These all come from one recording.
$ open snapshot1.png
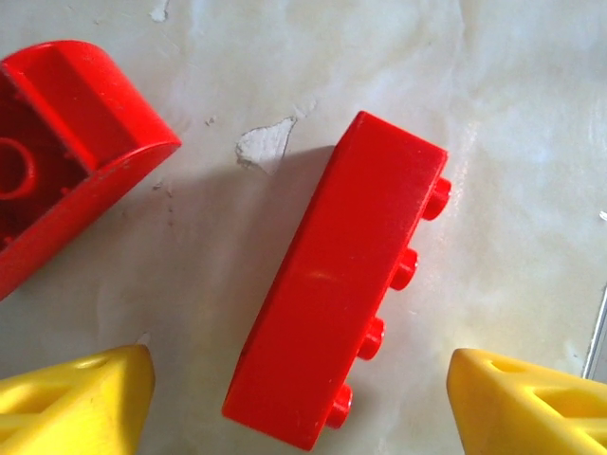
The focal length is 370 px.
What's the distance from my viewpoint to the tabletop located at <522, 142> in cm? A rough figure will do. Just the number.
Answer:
10
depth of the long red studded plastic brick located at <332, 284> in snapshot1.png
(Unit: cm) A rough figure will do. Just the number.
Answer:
7
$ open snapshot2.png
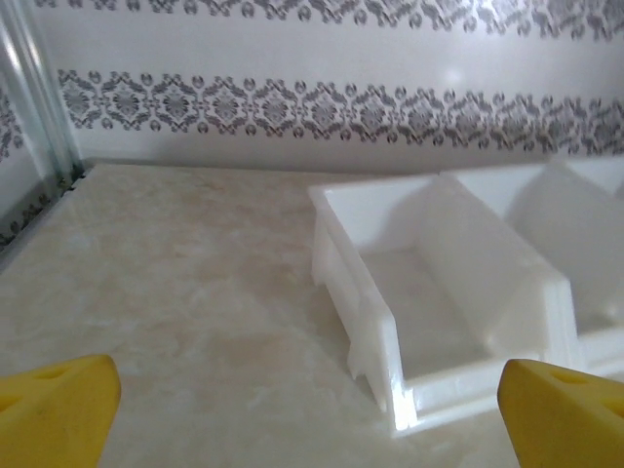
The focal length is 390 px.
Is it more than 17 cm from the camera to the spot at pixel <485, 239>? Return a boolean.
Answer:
true
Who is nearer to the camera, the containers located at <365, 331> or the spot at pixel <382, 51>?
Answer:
containers located at <365, 331>
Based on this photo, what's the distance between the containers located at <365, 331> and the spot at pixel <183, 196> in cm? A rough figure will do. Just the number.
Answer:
29
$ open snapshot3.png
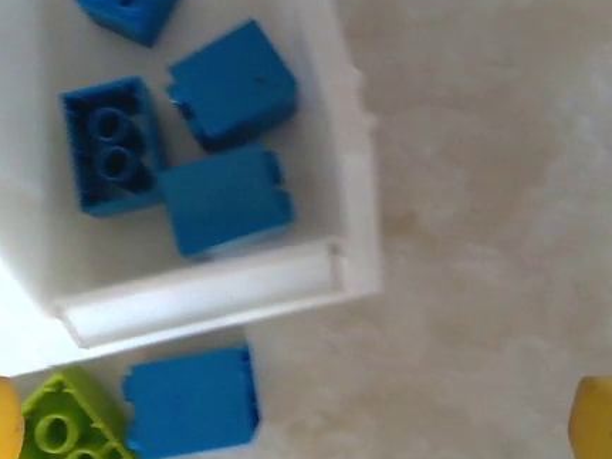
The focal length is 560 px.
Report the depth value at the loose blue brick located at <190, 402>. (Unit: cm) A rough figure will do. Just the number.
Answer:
19
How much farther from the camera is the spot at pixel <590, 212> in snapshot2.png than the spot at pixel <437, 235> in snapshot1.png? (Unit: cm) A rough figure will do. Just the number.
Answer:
22
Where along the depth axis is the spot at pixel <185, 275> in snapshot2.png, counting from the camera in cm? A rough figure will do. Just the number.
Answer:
34
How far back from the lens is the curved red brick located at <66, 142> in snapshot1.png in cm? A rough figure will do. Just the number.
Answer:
8
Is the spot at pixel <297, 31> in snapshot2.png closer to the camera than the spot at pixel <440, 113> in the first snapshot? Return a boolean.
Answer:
false
